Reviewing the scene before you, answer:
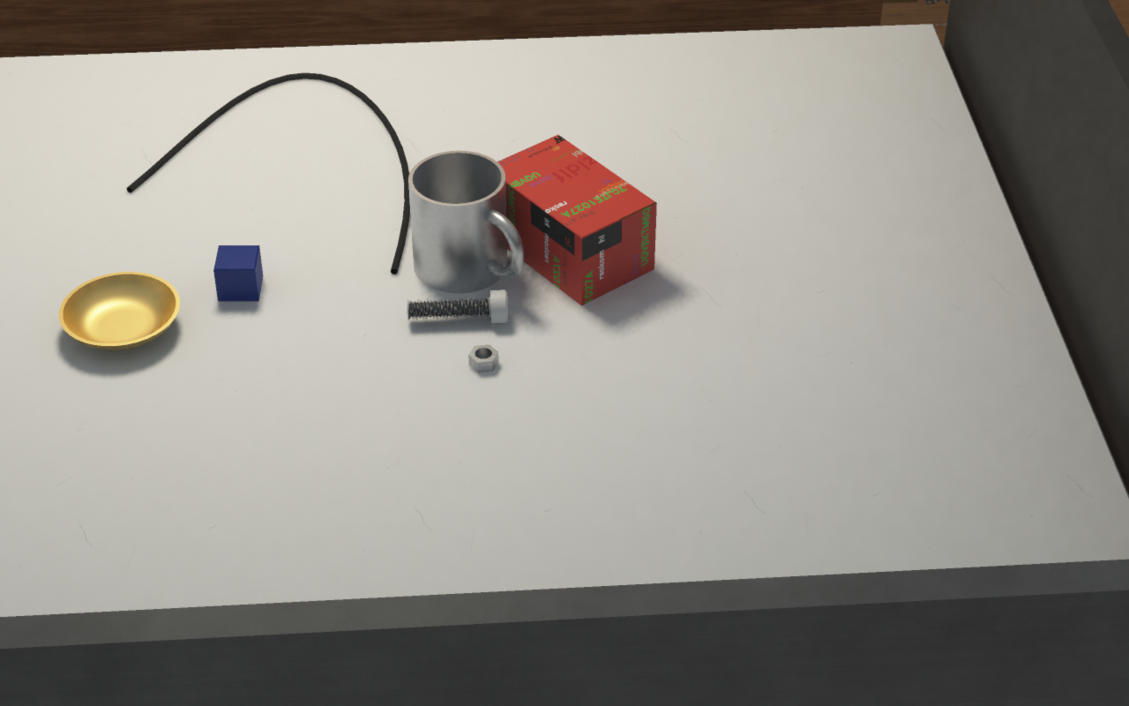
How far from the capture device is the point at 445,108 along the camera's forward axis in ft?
5.714

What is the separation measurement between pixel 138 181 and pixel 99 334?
0.198 metres

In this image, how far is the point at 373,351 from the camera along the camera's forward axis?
4.879 ft

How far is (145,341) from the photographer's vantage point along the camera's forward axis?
1.470 meters

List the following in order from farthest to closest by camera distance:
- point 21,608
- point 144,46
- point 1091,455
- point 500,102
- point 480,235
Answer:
point 144,46
point 500,102
point 480,235
point 1091,455
point 21,608

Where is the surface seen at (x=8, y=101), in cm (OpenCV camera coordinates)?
(-48.7, -22.0, 175.1)

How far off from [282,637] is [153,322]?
2.050 feet

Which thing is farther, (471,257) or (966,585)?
(471,257)

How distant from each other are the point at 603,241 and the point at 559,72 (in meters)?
0.329

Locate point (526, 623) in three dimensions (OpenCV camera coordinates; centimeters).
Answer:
(-1.8, 12.6, 93.4)

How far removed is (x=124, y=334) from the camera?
149.6 cm

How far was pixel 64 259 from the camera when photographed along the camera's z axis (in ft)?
5.163

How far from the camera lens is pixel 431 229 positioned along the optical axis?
1509 mm

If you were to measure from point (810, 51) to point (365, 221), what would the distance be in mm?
464

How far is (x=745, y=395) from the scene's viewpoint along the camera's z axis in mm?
1449

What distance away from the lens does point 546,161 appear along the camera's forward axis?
1.565 metres
